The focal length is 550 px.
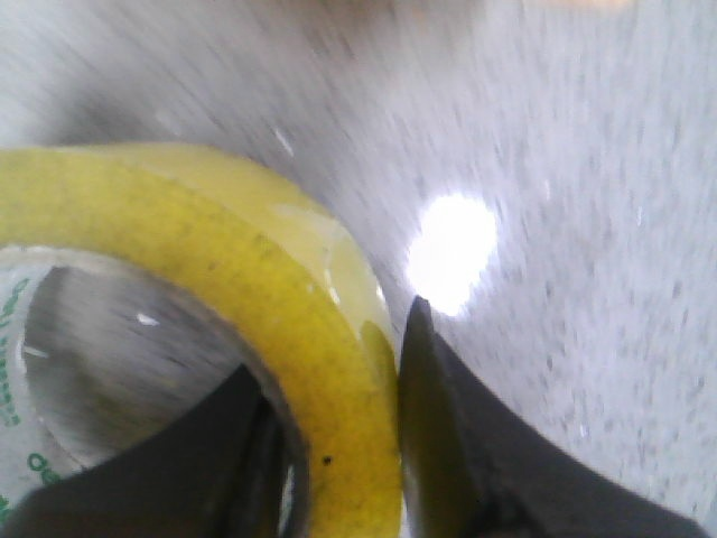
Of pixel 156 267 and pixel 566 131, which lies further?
pixel 566 131

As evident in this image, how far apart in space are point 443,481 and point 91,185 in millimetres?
66

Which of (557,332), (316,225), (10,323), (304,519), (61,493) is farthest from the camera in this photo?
(557,332)

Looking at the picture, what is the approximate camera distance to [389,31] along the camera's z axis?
0.536 feet

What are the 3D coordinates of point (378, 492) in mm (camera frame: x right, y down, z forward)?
(3, 43, 95)

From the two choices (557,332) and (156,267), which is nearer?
(156,267)

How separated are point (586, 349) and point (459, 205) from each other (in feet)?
0.195

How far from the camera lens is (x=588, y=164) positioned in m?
0.168

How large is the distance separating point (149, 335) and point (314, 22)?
0.347 ft

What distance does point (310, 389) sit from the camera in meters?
0.089

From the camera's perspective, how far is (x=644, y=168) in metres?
0.168

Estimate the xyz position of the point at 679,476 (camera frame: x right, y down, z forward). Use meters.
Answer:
(0.100, 0.073, 0.173)

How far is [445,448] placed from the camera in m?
0.082

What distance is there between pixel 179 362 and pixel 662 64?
17.1 centimetres

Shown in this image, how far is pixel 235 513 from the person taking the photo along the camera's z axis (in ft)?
0.223

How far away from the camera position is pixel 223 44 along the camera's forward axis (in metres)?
0.163

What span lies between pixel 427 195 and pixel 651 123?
2.79 inches

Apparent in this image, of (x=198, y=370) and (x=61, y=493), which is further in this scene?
(x=198, y=370)

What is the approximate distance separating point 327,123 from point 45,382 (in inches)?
4.56

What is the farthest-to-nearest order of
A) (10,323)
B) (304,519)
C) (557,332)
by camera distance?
(557,332), (10,323), (304,519)

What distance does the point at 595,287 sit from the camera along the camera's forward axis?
0.170 m

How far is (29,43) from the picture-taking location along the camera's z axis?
0.161m

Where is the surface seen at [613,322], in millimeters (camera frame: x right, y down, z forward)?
(78, 24, 170)
